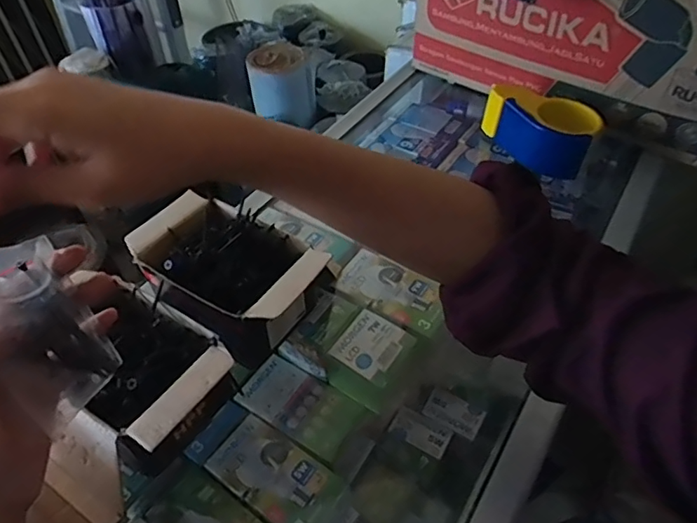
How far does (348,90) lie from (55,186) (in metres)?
0.944

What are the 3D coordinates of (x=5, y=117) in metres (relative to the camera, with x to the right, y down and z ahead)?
(-0.137, -0.058, 0.206)

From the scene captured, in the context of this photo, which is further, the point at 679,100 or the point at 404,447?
the point at 679,100

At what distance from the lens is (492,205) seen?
0.987ft

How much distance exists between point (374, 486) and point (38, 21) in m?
2.350

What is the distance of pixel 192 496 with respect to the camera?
1.467 ft

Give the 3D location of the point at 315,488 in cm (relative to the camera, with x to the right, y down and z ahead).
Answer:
(-2.8, 19.7, 44.4)

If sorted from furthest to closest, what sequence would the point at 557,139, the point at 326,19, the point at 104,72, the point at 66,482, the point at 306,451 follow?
the point at 326,19
the point at 104,72
the point at 557,139
the point at 306,451
the point at 66,482

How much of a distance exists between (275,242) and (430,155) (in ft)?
1.316

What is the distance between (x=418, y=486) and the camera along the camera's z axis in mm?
513

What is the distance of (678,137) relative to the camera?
0.623 m

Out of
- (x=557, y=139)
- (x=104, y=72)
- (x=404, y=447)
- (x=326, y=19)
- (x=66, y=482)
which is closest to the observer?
(x=66, y=482)

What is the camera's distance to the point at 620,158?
28.81 inches

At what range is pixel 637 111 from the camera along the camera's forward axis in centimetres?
62.6

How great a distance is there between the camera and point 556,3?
60.3 centimetres

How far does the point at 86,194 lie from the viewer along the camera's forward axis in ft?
0.744

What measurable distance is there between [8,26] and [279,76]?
1.718m

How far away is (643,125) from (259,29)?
98.0 cm

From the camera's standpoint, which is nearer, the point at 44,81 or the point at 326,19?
the point at 44,81

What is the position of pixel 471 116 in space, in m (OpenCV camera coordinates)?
(0.200, -0.236, 0.837)

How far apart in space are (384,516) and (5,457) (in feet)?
1.186

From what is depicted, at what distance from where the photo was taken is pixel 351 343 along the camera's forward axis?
1.558 ft

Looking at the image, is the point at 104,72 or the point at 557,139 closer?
the point at 557,139
